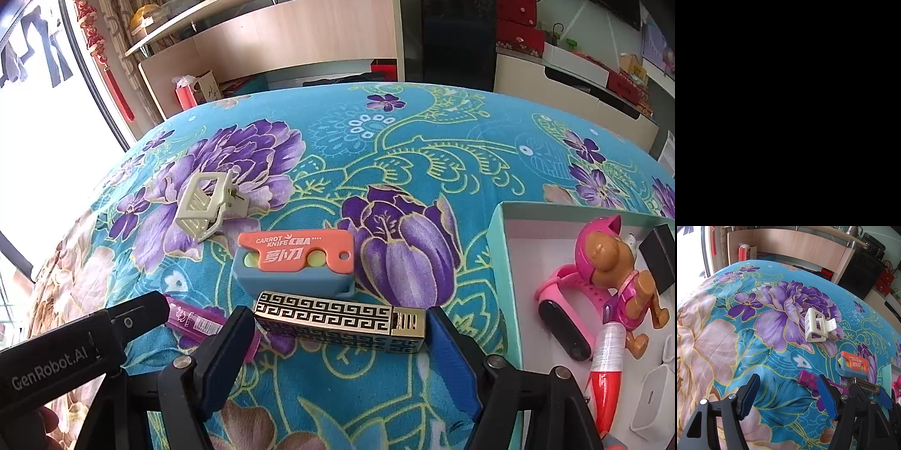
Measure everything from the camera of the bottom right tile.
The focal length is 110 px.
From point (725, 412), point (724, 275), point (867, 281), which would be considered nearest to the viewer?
point (725, 412)

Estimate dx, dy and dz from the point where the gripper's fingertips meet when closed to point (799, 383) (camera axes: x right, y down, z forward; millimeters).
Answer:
(16, 12, 0)

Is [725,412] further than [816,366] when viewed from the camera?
No

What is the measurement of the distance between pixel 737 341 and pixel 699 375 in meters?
0.081

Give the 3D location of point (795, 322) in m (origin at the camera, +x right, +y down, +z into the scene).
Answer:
(0.012, -0.029, 0.186)

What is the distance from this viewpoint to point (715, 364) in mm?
119

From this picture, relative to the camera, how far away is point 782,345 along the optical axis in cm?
15.7

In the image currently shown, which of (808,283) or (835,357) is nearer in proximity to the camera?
(835,357)

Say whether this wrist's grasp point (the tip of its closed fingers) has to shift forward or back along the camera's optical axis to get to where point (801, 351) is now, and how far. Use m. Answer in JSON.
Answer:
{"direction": "forward", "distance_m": 0.033}

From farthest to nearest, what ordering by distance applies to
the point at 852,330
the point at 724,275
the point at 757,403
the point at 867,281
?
the point at 867,281
the point at 724,275
the point at 852,330
the point at 757,403

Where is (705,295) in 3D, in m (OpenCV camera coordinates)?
(-0.191, -0.104, 0.172)

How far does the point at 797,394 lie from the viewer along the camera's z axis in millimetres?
123

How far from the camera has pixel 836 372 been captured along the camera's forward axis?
15.0 centimetres

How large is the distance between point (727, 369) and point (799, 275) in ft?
1.053

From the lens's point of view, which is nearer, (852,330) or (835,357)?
(835,357)

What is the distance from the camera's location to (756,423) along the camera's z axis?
0.301 feet

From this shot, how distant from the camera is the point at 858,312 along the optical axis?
251 millimetres

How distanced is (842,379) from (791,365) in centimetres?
8.8

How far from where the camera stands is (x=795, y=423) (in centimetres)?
9.9

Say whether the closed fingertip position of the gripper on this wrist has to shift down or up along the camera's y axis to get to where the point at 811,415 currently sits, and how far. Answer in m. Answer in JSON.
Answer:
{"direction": "down", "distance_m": 0.052}

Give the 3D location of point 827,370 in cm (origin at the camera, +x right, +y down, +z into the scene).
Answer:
(5.8, 4.8, 14.8)

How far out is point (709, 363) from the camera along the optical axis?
0.117 m

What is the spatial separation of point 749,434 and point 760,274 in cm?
35.2

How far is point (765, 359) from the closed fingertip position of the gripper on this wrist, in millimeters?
38

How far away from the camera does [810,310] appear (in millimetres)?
168

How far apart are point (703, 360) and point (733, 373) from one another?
0.055 m

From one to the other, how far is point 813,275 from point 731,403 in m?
0.400
